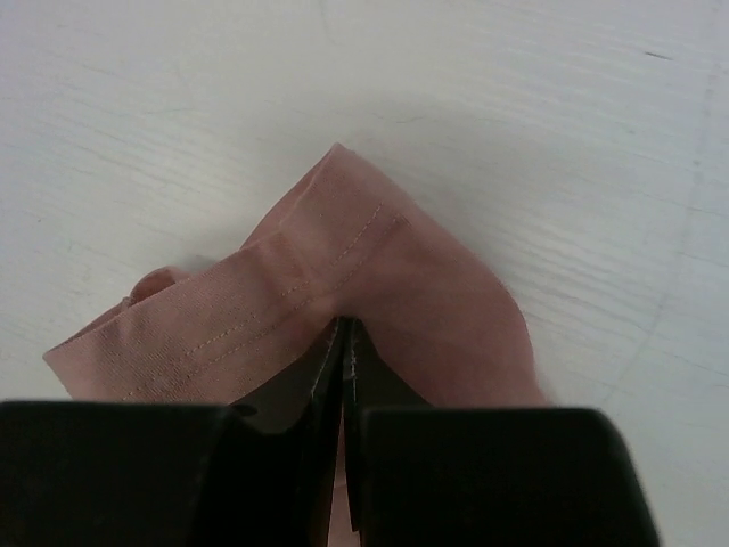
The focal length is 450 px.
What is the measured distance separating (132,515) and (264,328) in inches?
4.86

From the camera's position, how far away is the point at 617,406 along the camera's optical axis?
0.135 metres

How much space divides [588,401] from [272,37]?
154mm

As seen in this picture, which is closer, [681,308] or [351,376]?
[351,376]

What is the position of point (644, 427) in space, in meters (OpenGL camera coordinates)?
(0.085, -0.045, -0.134)

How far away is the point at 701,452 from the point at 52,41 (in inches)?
10.10

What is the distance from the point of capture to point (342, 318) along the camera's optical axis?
14.6 centimetres

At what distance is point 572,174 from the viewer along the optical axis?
0.131 meters

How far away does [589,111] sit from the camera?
0.129 metres

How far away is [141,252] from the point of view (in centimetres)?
16.2

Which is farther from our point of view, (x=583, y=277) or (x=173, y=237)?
(x=173, y=237)

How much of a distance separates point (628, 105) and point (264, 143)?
11.2 cm

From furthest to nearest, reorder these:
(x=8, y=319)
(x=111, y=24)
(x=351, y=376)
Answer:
(x=8, y=319)
(x=111, y=24)
(x=351, y=376)

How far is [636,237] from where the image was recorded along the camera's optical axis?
0.130 m

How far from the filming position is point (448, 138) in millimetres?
137

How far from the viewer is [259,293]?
0.150 metres

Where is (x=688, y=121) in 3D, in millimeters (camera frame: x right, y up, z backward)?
(91, 45, -124)

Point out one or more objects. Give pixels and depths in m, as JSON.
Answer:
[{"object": "hemmed sleeve", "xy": [341, 261], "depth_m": 0.144}]
